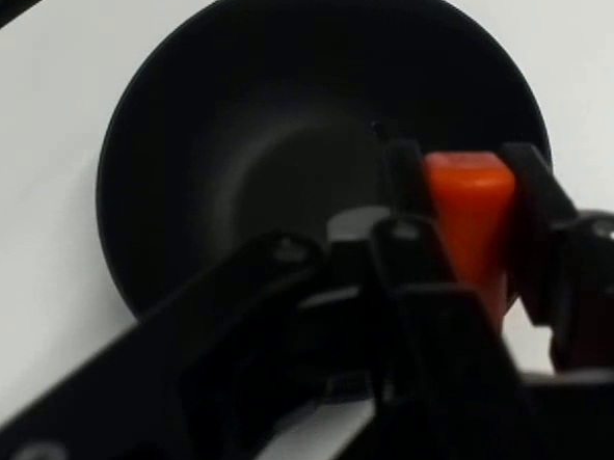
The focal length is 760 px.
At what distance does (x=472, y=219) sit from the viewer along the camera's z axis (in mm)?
144

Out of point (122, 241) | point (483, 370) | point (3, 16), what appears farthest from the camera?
point (3, 16)

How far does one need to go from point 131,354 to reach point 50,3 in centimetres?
35.6

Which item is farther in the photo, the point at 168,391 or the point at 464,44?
the point at 464,44

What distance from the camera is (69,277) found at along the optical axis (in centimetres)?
35.9

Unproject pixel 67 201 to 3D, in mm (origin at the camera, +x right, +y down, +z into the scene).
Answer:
(-115, -14, 372)

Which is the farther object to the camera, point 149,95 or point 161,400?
point 149,95

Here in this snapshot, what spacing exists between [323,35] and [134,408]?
0.905 ft

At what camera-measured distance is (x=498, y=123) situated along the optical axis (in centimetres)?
31.3

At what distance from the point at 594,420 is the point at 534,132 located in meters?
0.226

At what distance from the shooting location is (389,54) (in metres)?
0.338

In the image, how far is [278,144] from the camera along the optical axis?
365 millimetres

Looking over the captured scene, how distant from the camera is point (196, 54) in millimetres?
333

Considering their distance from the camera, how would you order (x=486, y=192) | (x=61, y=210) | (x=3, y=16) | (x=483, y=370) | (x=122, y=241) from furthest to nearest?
(x=3, y=16) > (x=61, y=210) > (x=122, y=241) > (x=486, y=192) > (x=483, y=370)

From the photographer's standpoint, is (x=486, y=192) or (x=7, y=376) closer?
(x=486, y=192)

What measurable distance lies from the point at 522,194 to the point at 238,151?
0.236 meters

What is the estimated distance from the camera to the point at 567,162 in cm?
36.3

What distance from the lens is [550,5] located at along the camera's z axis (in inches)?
15.65

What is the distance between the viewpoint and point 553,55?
1.266ft

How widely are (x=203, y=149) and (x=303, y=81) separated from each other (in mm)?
57

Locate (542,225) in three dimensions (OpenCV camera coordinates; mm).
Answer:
(41, -1, 130)

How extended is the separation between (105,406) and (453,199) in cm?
7.9

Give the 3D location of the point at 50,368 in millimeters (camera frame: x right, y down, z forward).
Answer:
(-112, 60, 345)
